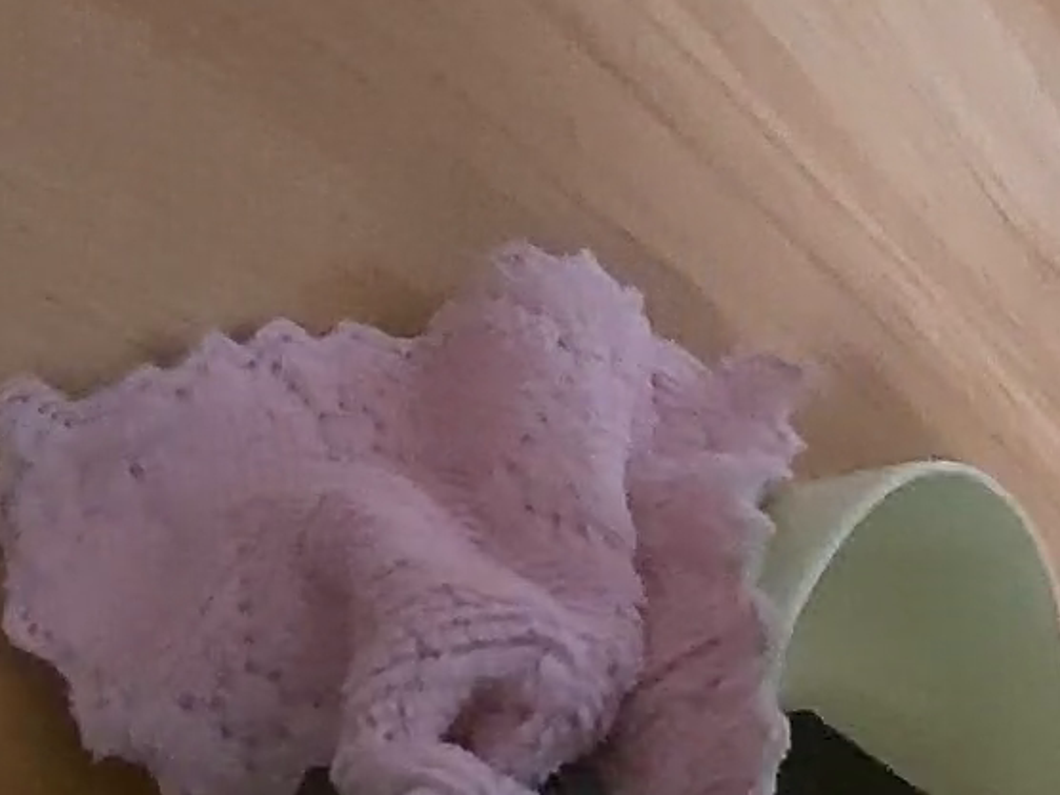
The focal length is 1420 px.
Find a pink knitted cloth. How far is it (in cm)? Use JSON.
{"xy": [462, 561], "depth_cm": 14.5}
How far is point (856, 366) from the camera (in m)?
0.301
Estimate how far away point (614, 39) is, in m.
0.235
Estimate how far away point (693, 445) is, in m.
0.172
